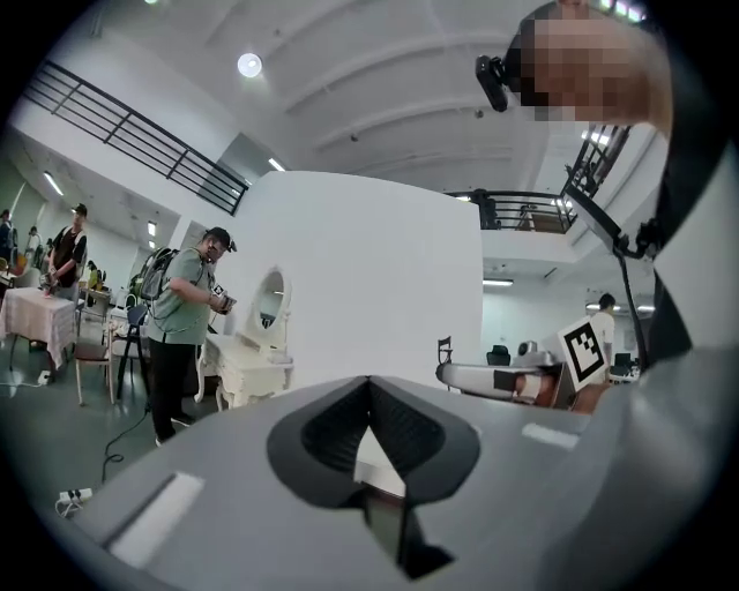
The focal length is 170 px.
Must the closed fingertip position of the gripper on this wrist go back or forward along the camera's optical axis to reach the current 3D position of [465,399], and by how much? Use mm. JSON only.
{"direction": "back", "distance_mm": 43}

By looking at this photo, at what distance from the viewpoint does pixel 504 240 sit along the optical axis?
7.303 feet

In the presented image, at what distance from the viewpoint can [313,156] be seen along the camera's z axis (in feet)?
14.43

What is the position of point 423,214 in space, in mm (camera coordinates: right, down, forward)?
(387, -577, 1139)

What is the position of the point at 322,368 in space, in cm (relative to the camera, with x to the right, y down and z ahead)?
(-32.8, 52.7, 117.3)

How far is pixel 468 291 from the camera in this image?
2.973ft

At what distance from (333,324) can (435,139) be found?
5253 mm

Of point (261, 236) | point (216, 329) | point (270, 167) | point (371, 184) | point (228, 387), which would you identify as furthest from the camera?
point (270, 167)

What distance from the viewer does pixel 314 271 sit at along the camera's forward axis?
4.689 feet

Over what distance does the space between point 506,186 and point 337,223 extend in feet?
19.55

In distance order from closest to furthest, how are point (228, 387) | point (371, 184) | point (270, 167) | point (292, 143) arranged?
point (228, 387) → point (371, 184) → point (292, 143) → point (270, 167)

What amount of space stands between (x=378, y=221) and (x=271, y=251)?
1293 mm

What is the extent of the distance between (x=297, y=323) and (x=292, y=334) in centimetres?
10.0

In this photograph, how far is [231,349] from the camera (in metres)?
1.20

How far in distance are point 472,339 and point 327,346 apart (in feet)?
3.07

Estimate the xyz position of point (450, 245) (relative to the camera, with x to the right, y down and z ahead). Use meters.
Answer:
(0.515, -0.314, 1.009)

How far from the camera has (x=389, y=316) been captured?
41.97 inches

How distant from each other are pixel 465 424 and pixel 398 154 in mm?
5865

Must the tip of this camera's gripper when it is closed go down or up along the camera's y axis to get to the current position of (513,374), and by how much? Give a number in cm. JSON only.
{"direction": "down", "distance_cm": 2.3}

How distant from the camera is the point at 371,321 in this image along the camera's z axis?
111.0 centimetres

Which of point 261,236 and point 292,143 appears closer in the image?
point 261,236

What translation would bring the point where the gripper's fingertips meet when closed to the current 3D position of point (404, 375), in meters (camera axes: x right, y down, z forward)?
(0.200, 0.409, 0.828)

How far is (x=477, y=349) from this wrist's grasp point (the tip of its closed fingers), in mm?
934

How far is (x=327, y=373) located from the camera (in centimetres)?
115.0

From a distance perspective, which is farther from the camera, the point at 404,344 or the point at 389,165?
the point at 389,165

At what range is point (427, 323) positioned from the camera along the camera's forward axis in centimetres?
96.1

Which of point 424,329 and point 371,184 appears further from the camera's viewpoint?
point 371,184
